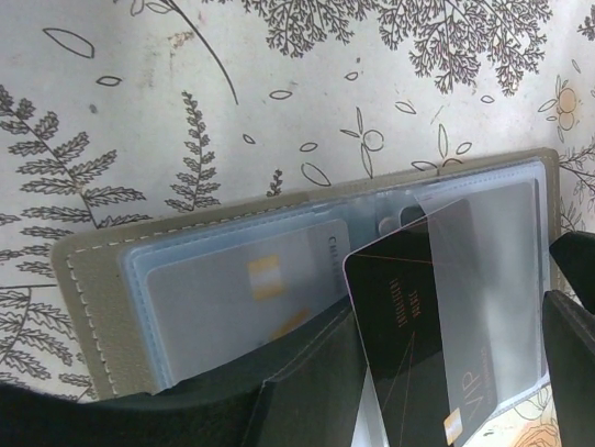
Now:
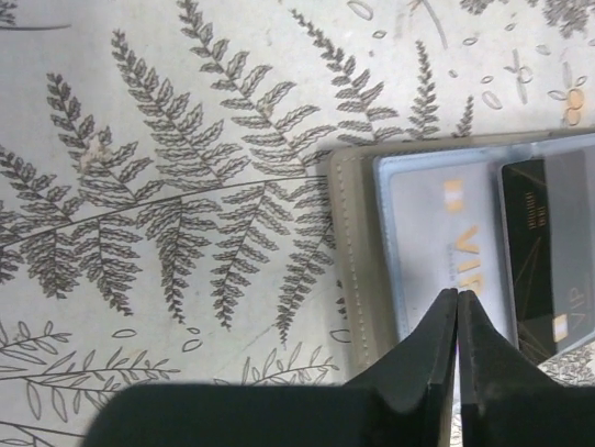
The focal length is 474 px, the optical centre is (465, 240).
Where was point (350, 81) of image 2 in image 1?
[49, 149]
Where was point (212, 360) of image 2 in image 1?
out of view
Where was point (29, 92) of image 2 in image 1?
out of view
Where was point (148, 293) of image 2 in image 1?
out of view
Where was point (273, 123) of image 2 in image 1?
out of view
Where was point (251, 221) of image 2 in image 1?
out of view
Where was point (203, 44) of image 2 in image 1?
out of view
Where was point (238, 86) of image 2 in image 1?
out of view
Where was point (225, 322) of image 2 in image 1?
out of view
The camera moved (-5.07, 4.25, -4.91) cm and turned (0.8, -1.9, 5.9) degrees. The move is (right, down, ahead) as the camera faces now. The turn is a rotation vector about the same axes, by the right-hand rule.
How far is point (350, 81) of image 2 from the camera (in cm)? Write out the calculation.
Same point in image 1: (49, 149)
Lens distortion: too large to triangulate
Depth ≈ 15.3 cm
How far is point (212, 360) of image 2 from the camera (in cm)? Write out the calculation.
Same point in image 1: out of view, so can't triangulate
Depth ≈ 14.0 cm
